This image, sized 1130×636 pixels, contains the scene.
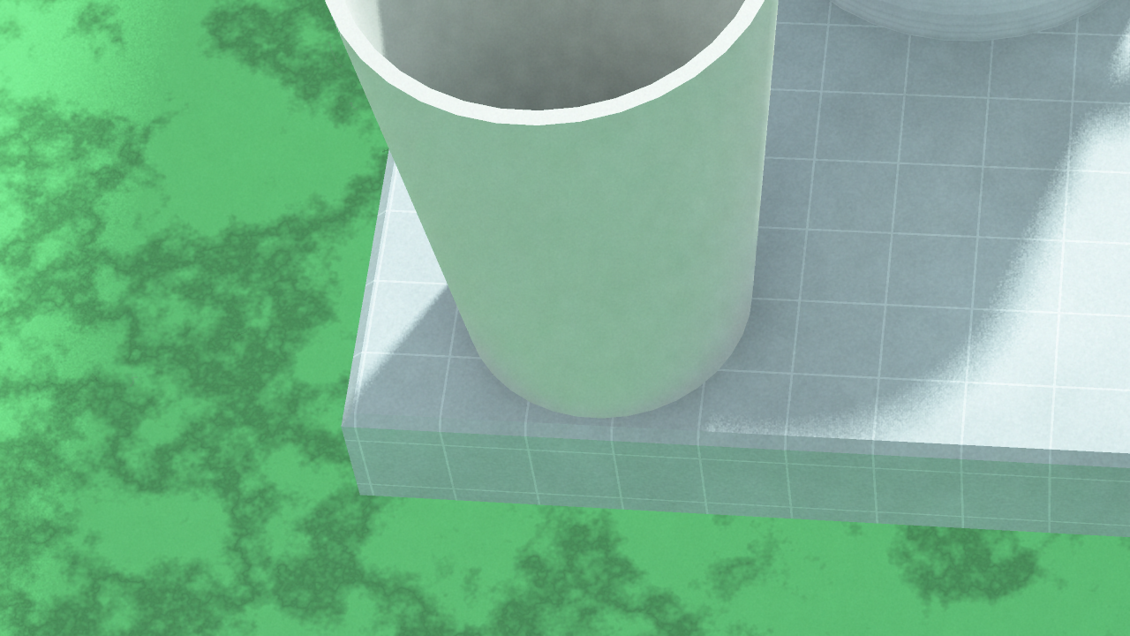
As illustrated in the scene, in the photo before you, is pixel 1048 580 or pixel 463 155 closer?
pixel 463 155

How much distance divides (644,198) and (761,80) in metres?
0.029

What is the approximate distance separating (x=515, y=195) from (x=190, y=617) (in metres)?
0.962

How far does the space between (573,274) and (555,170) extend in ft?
0.125

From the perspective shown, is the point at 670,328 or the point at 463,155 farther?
the point at 670,328

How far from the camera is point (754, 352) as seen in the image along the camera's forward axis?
77.0 centimetres

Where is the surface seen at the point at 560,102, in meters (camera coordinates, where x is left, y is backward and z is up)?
(0.001, -0.773, 0.041)

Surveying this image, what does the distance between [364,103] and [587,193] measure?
1080mm

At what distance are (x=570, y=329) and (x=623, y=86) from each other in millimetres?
60

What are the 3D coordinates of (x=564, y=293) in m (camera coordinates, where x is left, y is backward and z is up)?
(0.000, -0.719, 0.004)

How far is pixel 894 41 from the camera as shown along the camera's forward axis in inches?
31.76

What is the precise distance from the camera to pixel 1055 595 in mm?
1596

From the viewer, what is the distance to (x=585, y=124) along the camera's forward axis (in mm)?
665

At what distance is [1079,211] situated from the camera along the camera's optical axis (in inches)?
30.72

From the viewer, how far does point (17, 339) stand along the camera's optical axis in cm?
171.0

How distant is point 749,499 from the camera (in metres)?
0.777

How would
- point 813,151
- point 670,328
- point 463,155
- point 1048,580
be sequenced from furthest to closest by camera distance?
point 1048,580 > point 813,151 > point 670,328 > point 463,155

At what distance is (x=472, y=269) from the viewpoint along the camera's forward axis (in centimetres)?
72.5

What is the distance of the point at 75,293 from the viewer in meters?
1.720

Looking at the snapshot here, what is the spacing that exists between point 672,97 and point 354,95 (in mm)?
1102

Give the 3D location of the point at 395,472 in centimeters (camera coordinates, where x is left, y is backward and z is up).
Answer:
(3.3, -78.5, -3.0)

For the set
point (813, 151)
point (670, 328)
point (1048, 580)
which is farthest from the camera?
point (1048, 580)
